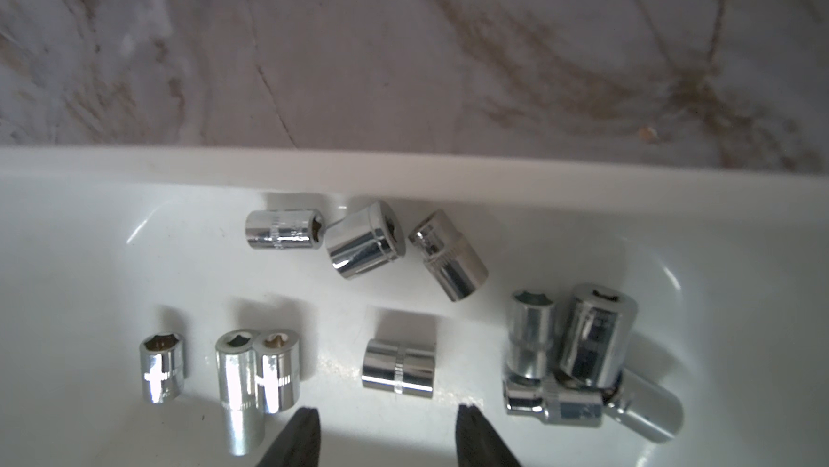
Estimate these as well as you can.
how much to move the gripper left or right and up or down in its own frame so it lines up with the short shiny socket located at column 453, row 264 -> right 2.0cm, up 3.7cm
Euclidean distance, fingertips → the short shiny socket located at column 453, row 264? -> 4.9cm
